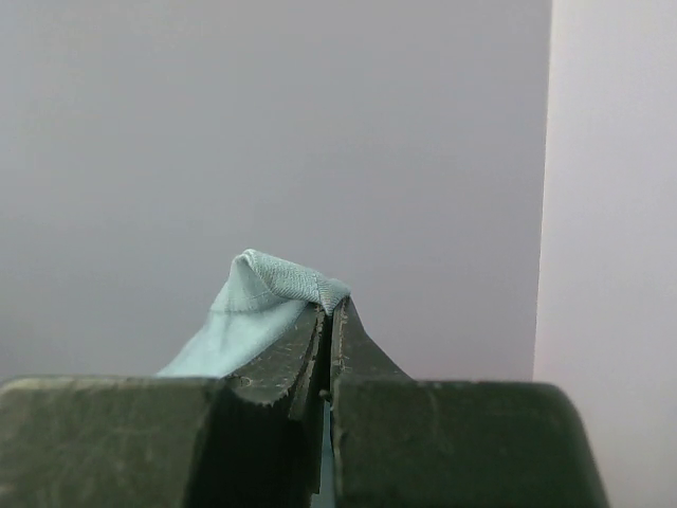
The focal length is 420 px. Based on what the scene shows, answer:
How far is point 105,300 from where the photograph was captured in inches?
28.61

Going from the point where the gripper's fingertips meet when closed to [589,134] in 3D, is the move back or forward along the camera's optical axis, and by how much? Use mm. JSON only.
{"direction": "forward", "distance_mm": 343}

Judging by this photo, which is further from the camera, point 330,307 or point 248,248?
point 248,248

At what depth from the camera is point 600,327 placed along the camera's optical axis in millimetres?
525

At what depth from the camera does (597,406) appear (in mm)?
556

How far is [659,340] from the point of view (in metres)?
0.413

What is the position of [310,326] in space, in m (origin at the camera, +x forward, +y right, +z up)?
(0.110, -0.009, -0.020)

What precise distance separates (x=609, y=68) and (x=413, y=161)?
0.267 m

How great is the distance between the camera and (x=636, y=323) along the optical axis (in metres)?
0.448

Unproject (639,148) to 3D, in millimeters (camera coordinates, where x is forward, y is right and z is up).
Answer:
(411, 293, 103)

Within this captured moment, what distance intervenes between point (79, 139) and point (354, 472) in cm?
73.0

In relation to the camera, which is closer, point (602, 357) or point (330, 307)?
point (330, 307)

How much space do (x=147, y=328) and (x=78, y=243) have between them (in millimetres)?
187

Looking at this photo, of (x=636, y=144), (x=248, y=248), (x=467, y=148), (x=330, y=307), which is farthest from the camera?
(x=248, y=248)

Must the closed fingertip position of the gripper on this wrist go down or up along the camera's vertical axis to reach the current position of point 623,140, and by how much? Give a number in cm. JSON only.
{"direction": "up", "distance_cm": 13.6}

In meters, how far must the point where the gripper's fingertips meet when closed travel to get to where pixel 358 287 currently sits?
0.571

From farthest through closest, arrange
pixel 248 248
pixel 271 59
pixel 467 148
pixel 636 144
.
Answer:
pixel 248 248
pixel 467 148
pixel 271 59
pixel 636 144

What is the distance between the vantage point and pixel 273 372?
3.14 inches

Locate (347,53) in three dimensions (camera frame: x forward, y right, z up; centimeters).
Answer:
(56.6, 0.1, 27.1)

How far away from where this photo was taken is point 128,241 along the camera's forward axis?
0.681 meters

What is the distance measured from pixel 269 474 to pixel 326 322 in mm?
62

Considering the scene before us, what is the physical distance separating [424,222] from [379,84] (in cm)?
22.2

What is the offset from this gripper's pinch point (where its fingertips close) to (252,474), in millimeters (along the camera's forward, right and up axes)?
(-103, -5, -7)

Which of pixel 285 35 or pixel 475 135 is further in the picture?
pixel 475 135

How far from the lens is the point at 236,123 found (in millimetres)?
603

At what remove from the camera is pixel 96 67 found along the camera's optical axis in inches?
22.57

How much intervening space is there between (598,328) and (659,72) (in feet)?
1.012
